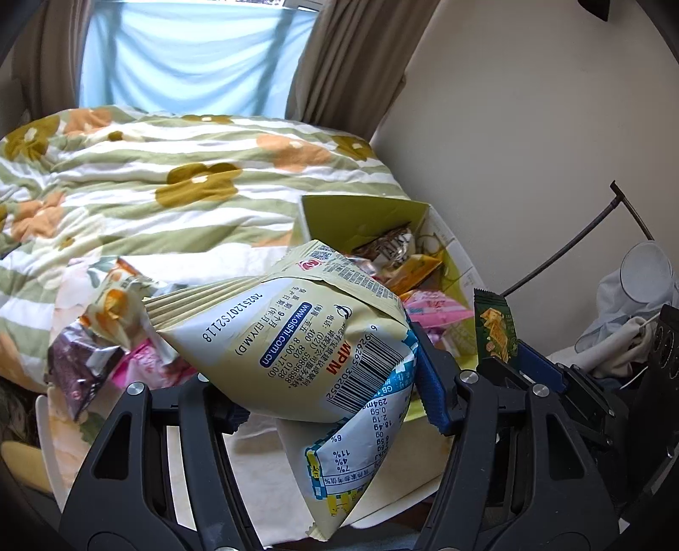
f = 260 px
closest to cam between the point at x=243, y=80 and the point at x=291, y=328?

the point at x=291, y=328

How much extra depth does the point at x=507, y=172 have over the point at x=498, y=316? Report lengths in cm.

60 centimeters

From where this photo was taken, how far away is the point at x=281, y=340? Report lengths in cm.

7 centimeters

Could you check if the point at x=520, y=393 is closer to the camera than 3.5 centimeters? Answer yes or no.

no

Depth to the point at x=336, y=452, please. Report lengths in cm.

7 centimeters

